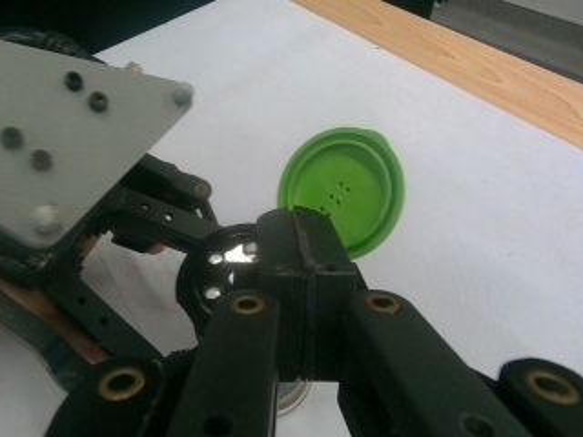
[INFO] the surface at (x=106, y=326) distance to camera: 127 millimeters.
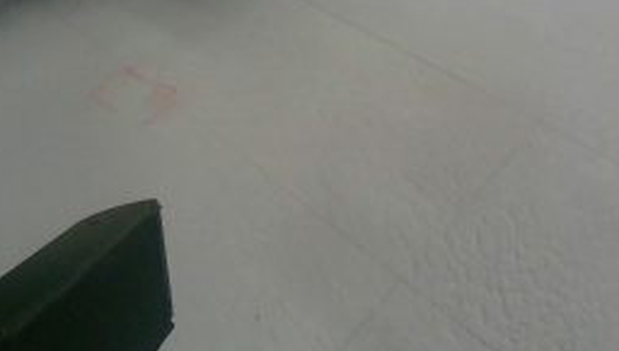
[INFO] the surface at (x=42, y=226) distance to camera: 246 millimeters.
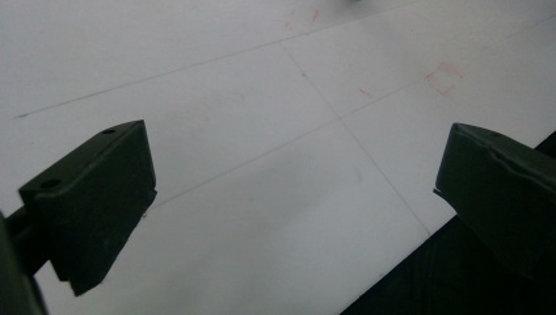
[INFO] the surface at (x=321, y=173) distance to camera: 204 millimeters.
